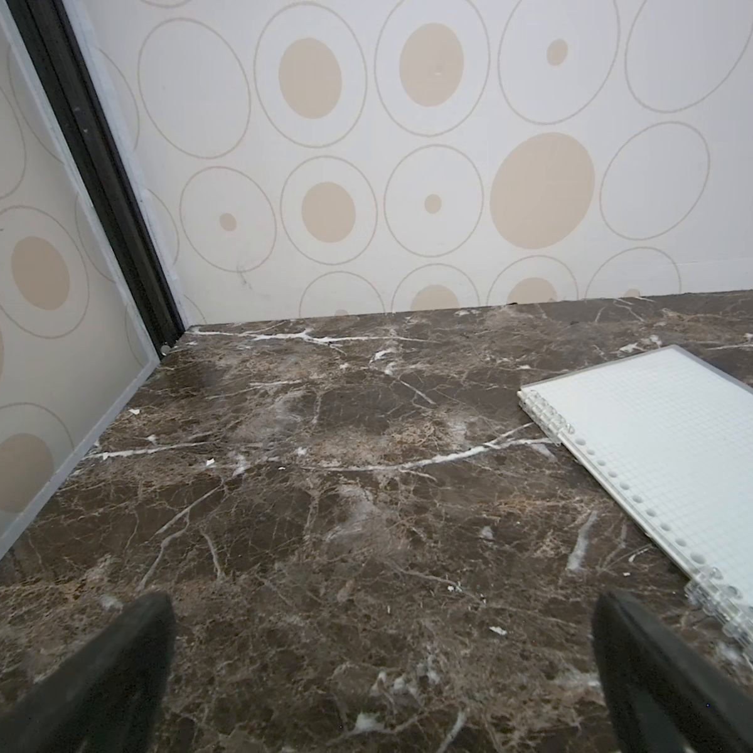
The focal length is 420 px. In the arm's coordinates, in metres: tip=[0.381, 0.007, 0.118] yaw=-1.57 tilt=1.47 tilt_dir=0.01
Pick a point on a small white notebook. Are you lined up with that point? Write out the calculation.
Small white notebook: at (748, 497)
Where the gripper would land, going straight down: below the picture
Offset right in the picture ≈ 0.201 m
Offset up in the picture ≈ 0.114 m
Picture right, in the arm's axes = (cos(yaw), sin(yaw)) = (cos(-1.57), sin(-1.57)) = (0.001, -1.000)
Picture up, in the arm's axes = (-sin(yaw), cos(yaw)) = (1.000, 0.001)
Move = offset right · picture right + offset up · picture up = 0.201 · (0.001, -1.000) + 0.114 · (1.000, 0.001) = (0.114, -0.201) m
Target = tip + move = (0.381, 0.007) + (0.114, -0.201) = (0.495, -0.194) m
Distance to move = √(0.114² + (-0.201)²) = 0.231 m
Lined up (within 0.02 m)? 0.231 ≥ 0.02, so no
